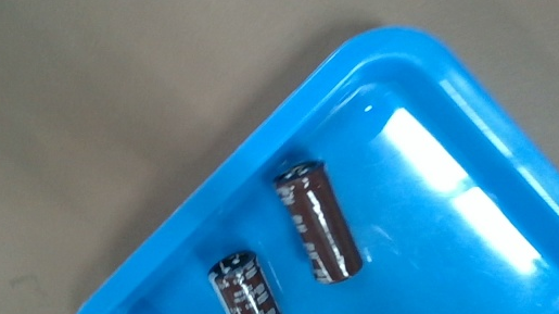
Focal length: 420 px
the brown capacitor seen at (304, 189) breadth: 2.3 centimeters
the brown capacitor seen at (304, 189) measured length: 6.4 centimeters
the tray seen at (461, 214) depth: 23.3 centimeters
